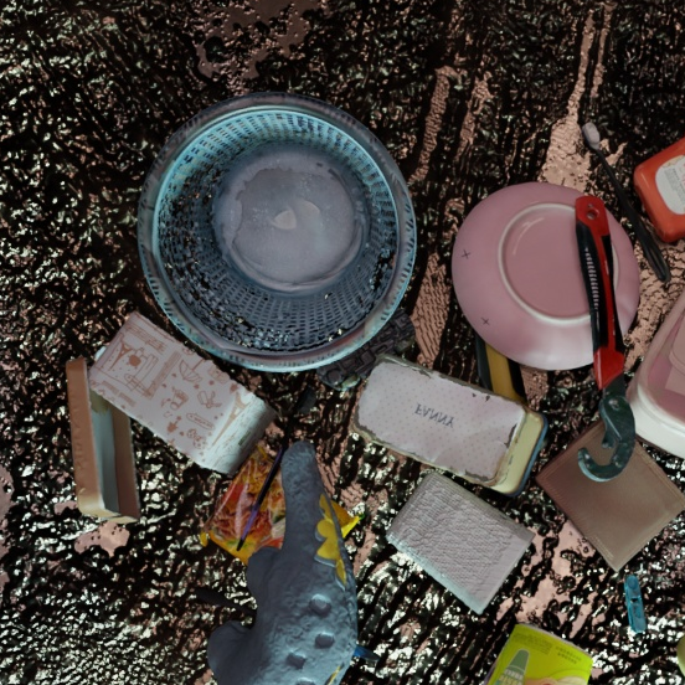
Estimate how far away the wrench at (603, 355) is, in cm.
106.0
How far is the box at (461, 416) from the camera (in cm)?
105.4
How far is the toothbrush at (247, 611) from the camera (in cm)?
109.0
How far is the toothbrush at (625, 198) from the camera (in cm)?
113.8
